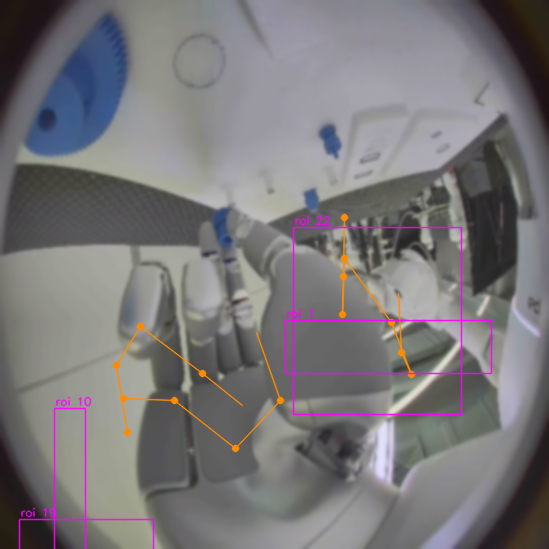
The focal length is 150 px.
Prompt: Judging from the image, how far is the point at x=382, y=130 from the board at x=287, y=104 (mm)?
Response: Approx. 93 millimetres

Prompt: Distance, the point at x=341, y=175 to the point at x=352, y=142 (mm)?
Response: Approx. 68 millimetres

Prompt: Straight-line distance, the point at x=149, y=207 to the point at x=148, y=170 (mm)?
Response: Approx. 56 millimetres

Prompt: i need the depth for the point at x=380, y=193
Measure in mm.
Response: Approx. 277 millimetres

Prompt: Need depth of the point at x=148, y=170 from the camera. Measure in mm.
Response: Approx. 85 millimetres

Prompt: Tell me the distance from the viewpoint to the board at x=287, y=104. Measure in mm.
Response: Approx. 75 millimetres

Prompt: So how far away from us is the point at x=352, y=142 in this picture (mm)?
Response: Approx. 110 millimetres

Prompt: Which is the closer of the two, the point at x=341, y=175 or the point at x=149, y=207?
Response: The point at x=149, y=207

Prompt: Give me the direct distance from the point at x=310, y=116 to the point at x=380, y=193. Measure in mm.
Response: Approx. 298 millimetres

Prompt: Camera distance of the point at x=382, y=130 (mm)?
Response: Approx. 92 millimetres

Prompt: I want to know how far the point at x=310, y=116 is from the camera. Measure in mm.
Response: Approx. 86 millimetres

